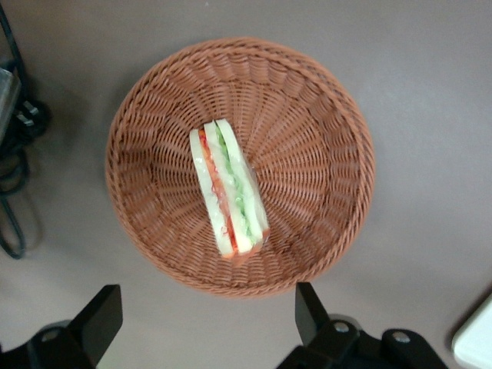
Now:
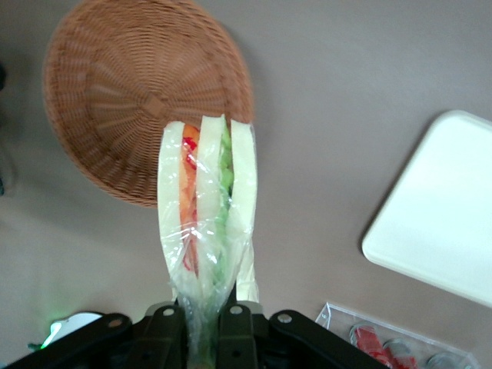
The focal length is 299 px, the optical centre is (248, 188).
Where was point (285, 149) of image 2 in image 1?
[383, 233]
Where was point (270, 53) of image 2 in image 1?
[387, 126]
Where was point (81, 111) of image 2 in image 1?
[143, 172]
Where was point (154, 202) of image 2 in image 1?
[227, 291]
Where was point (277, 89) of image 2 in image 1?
[387, 166]
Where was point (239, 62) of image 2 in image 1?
[368, 142]
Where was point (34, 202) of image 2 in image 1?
[59, 268]
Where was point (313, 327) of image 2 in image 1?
on the gripper
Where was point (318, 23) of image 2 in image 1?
[449, 98]
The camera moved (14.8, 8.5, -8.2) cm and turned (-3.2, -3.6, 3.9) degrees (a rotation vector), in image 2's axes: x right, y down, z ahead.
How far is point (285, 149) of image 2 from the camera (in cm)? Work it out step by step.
In image 1: (383, 233)
Lens distortion: small
Corrected for the turn = (383, 233) rotated by (3.2, 3.6, -3.9) degrees = (408, 207)
Parallax in x = 408 - 285 = 123 px
Pixels from centre = 408 - 248 = 160 px
Depth = (focal length * move right - pixels from centre * move ahead) / parallax = (299 * 14.8 - 160 * (-8.2)) / 123 = (4425.2 - (-1312)) / 123 = 5737.2 / 123 = 46.6 cm
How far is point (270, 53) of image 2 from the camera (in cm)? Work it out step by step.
In image 1: (387, 126)
Lens distortion: small
Corrected for the turn = (387, 126) rotated by (3.2, 3.6, -3.9) degrees = (407, 96)
Parallax in x = 407 - 270 = 137 px
Pixels from centre = 407 - 248 = 159 px
Depth = (focal length * move right - pixels from centre * move ahead) / parallax = (299 * 14.8 - 159 * (-8.2)) / 137 = (4425.2 - (-1303.8)) / 137 = 5729 / 137 = 41.8 cm
